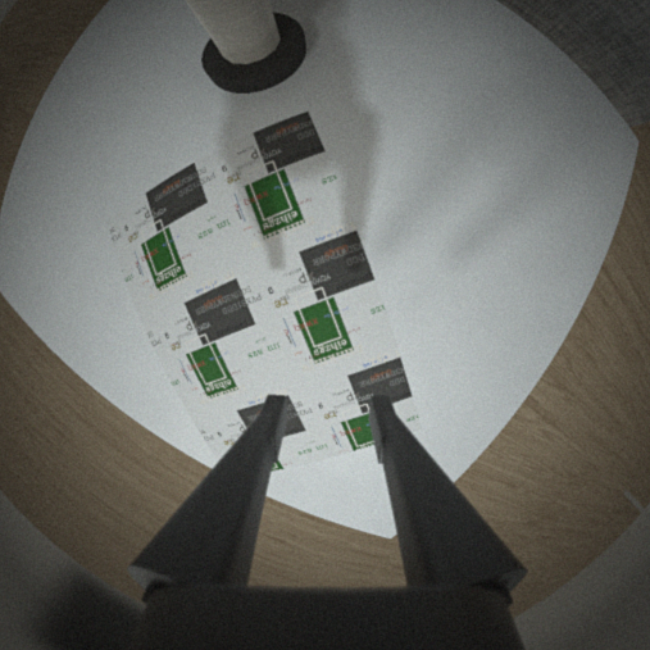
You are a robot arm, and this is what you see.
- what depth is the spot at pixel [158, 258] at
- 223 millimetres
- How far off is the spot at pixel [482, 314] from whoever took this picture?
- 226 millimetres
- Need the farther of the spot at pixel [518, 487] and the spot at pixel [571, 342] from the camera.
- the spot at pixel [518, 487]
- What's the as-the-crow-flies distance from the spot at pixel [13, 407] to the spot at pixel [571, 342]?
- 3373 millimetres
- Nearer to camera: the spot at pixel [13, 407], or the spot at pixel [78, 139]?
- the spot at pixel [78, 139]
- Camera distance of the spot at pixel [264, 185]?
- 206 millimetres
